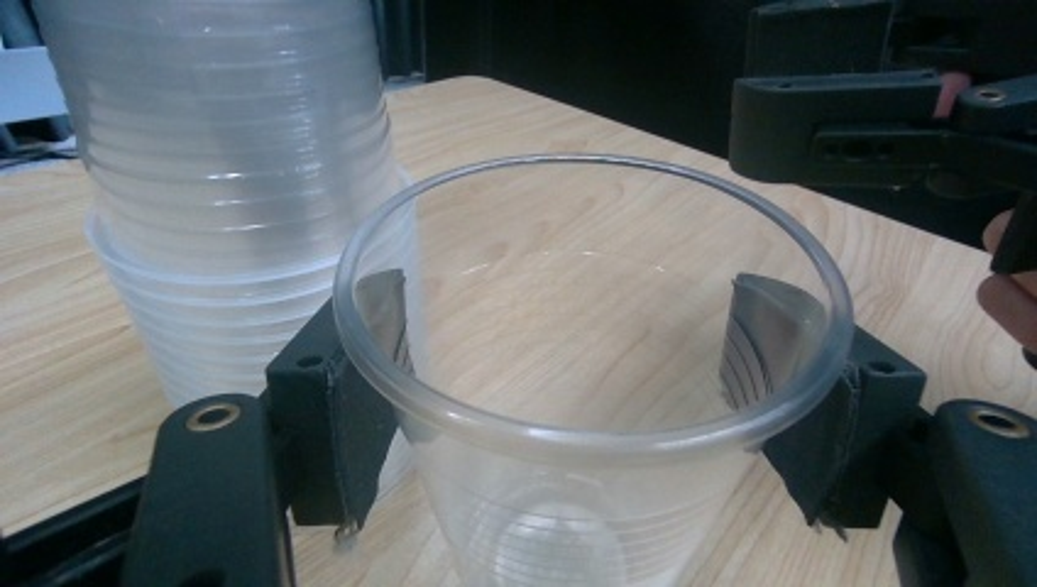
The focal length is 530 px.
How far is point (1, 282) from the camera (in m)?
0.24
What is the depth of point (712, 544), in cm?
16.3
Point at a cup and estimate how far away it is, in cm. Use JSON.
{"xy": [588, 243], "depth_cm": 14.0}
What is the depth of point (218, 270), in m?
0.10
